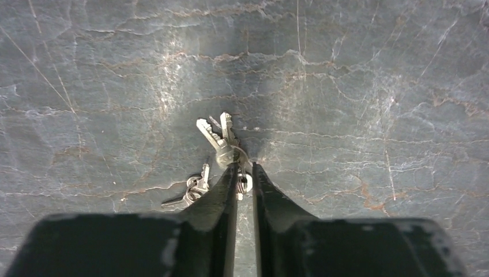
> Compared with the jaws, is the key at (219, 141) on the left or the right? Answer in a sentence.
The answer is left.
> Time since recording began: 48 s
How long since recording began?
48 s
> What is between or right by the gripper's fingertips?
Part of a bunch of keys is right by the fingertips.
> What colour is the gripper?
Black
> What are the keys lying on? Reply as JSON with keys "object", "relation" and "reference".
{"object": "keys", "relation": "on", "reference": "stone-like surface"}
